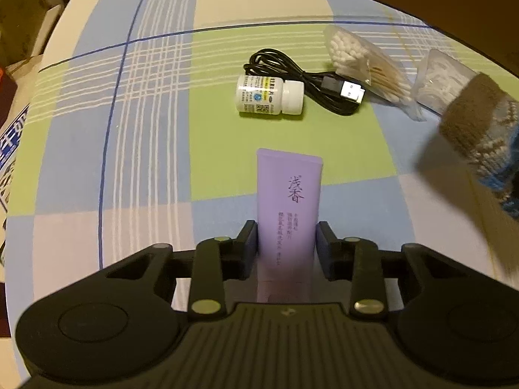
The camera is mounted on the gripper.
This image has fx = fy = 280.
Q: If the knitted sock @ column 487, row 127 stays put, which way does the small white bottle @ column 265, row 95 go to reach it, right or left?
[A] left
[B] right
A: B
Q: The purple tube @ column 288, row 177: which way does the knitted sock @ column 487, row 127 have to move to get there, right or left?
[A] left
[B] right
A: A
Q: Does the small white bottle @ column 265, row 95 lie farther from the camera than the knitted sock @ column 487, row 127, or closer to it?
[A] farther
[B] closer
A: A
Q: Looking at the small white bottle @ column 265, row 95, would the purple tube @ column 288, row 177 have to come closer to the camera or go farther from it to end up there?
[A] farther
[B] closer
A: A
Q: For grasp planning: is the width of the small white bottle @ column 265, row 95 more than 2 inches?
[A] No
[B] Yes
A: A
